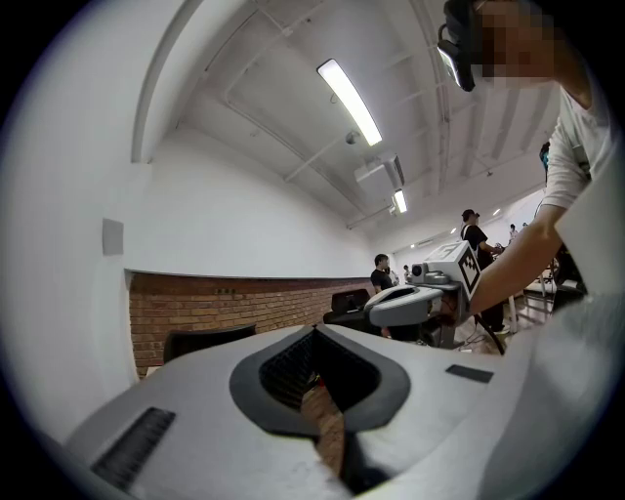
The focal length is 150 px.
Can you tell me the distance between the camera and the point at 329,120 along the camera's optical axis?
6.035ft

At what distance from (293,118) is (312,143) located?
21.55 inches

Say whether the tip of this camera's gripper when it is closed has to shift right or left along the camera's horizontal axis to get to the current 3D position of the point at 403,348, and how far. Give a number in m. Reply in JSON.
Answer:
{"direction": "right", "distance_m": 0.037}

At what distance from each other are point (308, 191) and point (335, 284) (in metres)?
2.04

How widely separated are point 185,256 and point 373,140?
2.64m

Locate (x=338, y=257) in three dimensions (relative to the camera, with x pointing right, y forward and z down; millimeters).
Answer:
(530, 3160, 156)

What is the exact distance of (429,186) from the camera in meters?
3.82

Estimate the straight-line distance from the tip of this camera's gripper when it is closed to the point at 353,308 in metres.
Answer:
1.24

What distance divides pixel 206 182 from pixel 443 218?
616.4 centimetres

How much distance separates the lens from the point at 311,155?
7.941 ft

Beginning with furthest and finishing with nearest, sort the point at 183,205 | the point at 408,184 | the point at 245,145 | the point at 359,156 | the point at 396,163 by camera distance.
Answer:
the point at 408,184
the point at 359,156
the point at 396,163
the point at 245,145
the point at 183,205

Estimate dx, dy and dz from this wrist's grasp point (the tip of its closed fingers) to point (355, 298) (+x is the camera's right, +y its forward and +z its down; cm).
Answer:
(36.1, 112.2, 37.2)

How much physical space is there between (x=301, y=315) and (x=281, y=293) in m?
0.45

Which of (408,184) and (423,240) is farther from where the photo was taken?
(423,240)

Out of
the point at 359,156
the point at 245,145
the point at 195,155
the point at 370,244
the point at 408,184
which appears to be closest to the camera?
the point at 195,155

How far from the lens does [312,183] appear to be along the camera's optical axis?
2.83 metres

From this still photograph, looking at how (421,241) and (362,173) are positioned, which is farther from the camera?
(421,241)

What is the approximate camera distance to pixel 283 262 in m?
1.91

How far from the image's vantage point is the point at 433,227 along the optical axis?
4167 mm

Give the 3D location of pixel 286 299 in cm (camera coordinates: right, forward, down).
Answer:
(-35.8, 185.2, 64.5)

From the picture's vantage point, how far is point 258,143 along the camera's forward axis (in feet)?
5.95

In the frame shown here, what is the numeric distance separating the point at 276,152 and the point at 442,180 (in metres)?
4.82

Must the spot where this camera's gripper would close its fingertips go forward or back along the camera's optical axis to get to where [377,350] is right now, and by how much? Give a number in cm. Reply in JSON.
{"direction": "back", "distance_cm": 4.8}

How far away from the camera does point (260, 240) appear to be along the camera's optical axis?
67.44 inches

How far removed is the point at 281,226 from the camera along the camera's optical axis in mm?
2095

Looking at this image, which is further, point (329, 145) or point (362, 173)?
point (362, 173)

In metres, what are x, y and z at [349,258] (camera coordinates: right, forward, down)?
(0.870, 3.578, 0.203)
